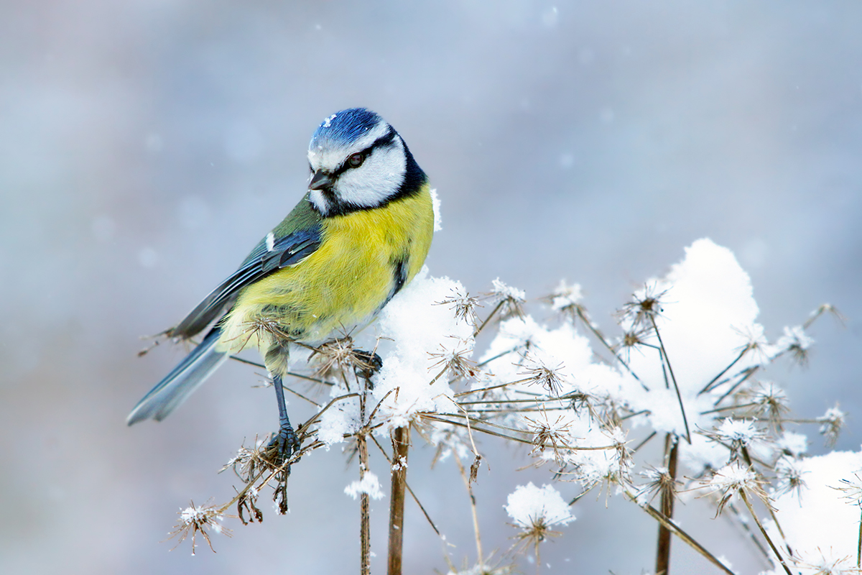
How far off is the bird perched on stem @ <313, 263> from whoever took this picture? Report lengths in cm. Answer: 23.5
